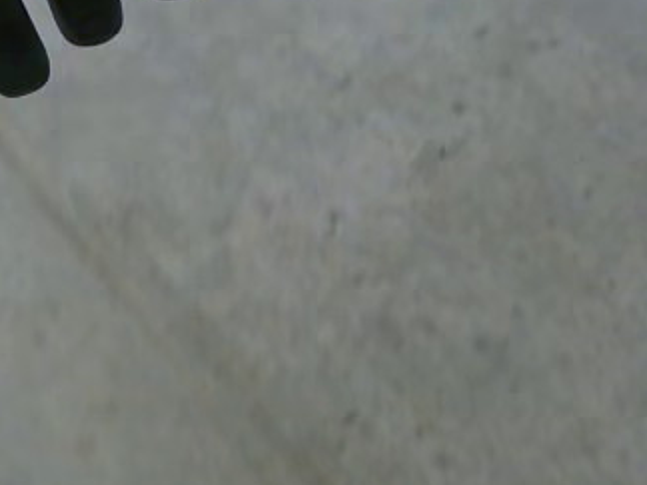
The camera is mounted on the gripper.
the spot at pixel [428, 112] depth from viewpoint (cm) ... 77.5
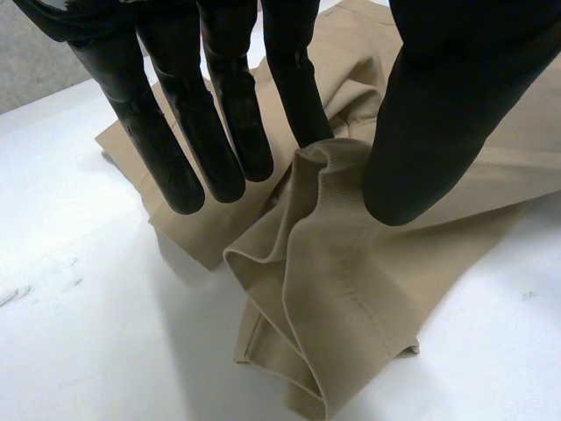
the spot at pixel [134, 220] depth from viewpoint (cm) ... 26.6
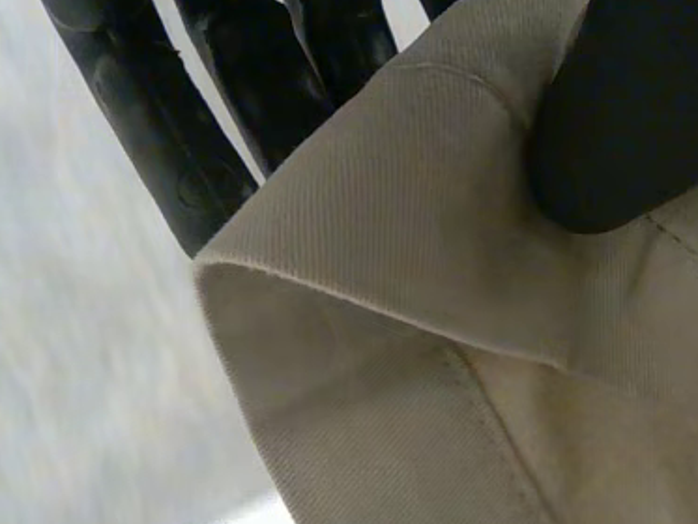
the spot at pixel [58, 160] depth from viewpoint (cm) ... 77.0
